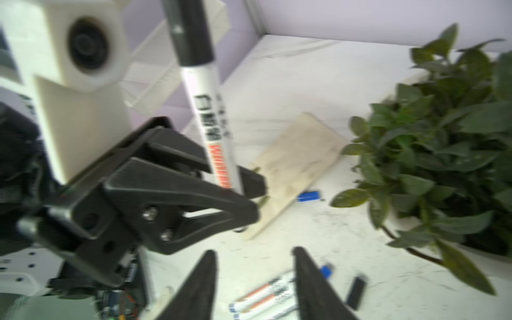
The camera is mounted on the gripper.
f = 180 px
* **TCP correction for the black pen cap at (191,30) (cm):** 1.9 left, 9.5 up
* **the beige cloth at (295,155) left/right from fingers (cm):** 9.0 right
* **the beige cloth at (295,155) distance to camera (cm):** 35.5
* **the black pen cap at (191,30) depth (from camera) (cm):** 5.8
